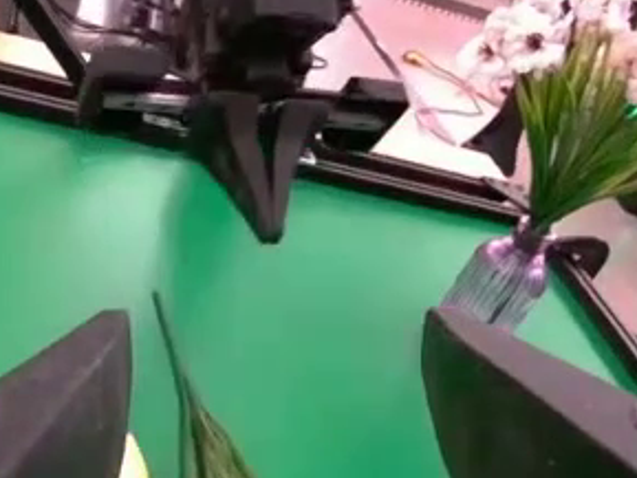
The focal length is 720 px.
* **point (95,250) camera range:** 56.4cm.
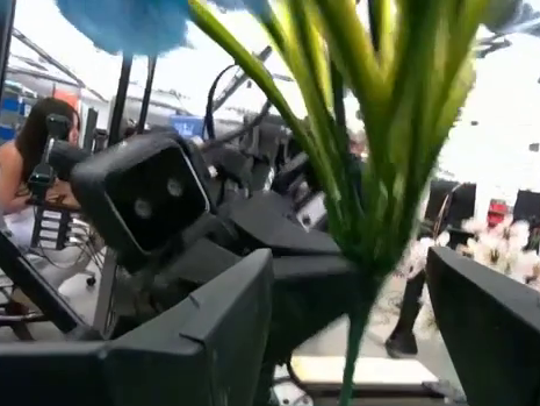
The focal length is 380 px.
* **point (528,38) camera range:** 277.9cm.
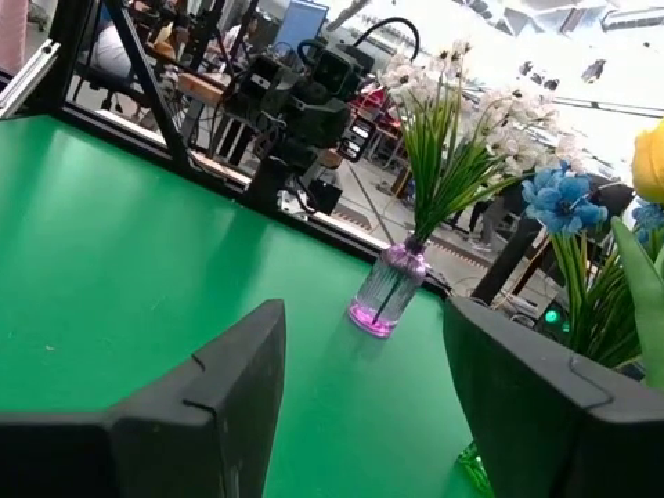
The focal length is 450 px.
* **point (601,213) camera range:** 25.9cm.
